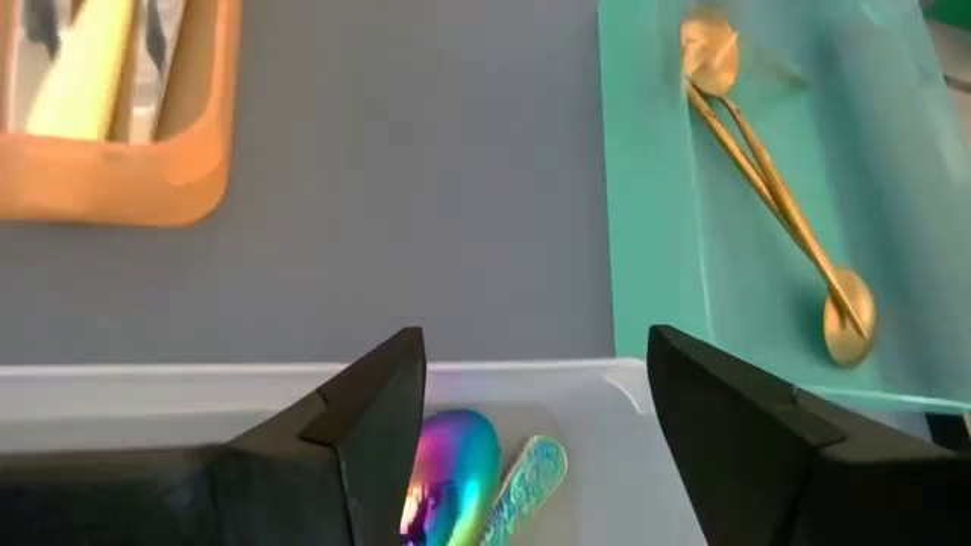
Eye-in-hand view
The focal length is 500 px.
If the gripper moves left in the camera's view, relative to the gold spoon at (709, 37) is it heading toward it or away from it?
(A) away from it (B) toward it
(A)
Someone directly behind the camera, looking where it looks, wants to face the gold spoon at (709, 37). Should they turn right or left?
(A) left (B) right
(B)
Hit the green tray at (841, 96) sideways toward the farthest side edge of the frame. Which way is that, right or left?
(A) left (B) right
(A)
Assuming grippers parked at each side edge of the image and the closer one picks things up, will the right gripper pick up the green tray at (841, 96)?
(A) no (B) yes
(B)
